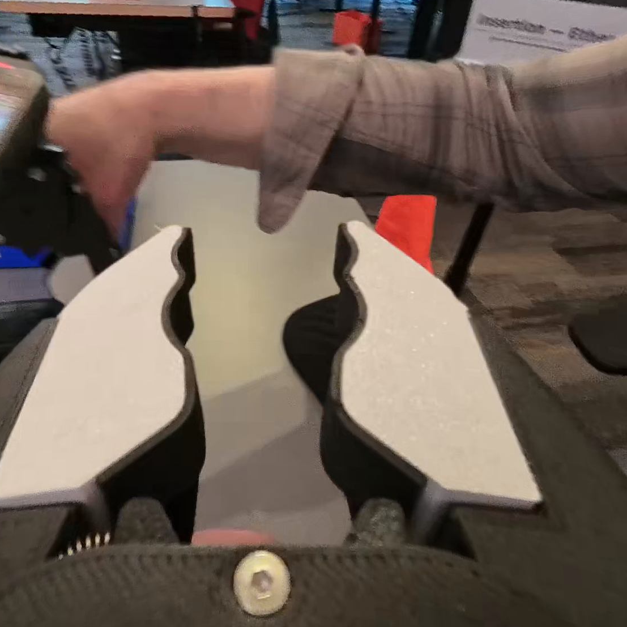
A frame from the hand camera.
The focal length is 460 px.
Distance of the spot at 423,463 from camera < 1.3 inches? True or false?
false
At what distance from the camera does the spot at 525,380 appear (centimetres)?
8.4 centimetres
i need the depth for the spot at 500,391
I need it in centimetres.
8.1 centimetres
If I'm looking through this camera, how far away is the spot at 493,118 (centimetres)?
33.3 centimetres
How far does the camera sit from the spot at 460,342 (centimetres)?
9.0 centimetres
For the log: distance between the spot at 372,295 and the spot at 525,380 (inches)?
1.2 inches
